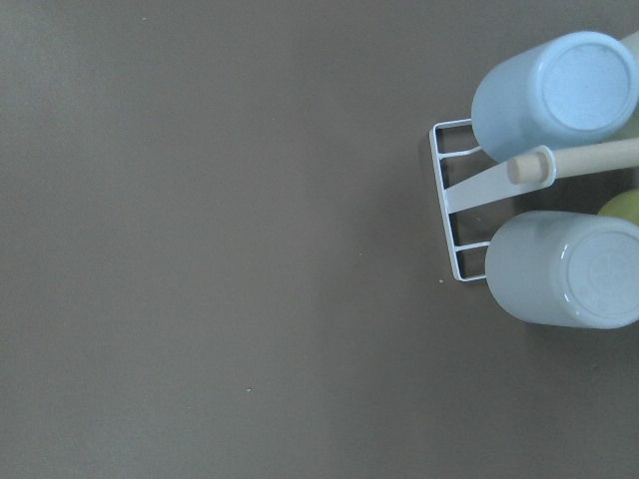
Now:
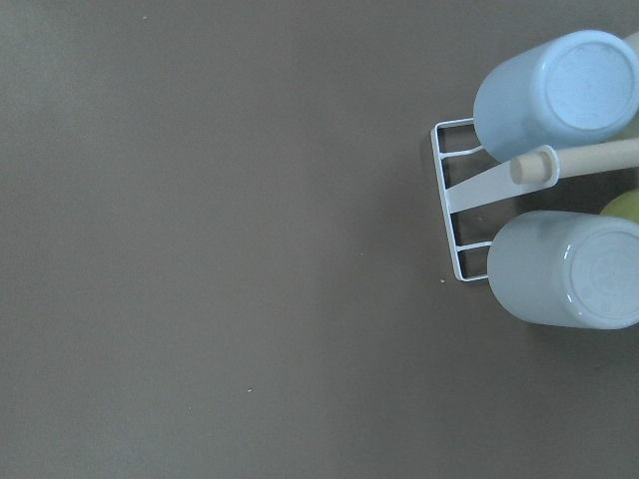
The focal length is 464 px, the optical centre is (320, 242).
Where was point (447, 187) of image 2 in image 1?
[446, 187]
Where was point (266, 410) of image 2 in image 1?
[265, 410]
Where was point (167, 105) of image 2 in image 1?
[166, 105]
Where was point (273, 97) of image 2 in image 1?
[272, 97]
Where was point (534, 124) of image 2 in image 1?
[532, 124]
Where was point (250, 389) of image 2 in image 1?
[249, 389]
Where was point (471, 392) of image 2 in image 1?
[470, 392]
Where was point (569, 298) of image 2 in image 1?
[566, 298]
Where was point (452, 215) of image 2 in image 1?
[451, 215]
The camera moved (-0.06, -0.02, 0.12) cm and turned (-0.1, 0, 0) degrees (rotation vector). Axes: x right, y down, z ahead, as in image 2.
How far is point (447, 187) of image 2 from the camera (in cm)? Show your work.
In image 1: (446, 187)
Lens distortion: small
Corrected for the turn = (446, 187) rotated by (0.1, 0, 0) degrees = (446, 186)
Parallax in x = 446 - 447 = -1 px, too small to triangulate
Depth by eye ≈ 39.2 cm
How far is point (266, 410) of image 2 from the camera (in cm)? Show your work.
In image 1: (265, 410)
Lens distortion: small
Corrected for the turn = (265, 410) rotated by (0.1, 0, 0) degrees = (265, 409)
Parallax in x = 265 - 266 = -1 px, too small to triangulate
Depth by eye ≈ 38.4 cm
